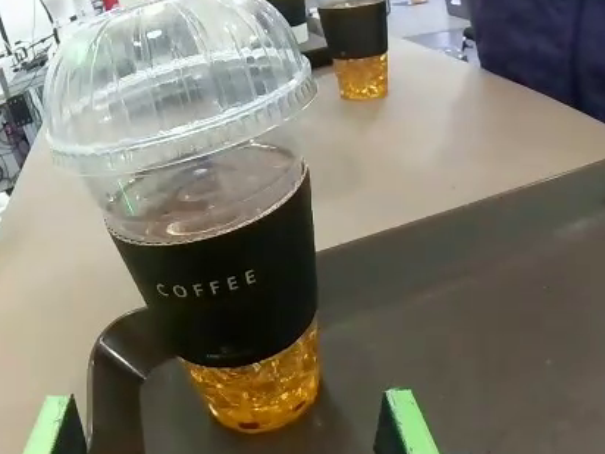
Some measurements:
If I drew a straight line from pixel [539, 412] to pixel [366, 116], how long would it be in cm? About 38.7 centimetres apart.
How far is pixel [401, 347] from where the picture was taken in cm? Maybe 26.3 centimetres.
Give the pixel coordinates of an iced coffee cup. [207, 197]
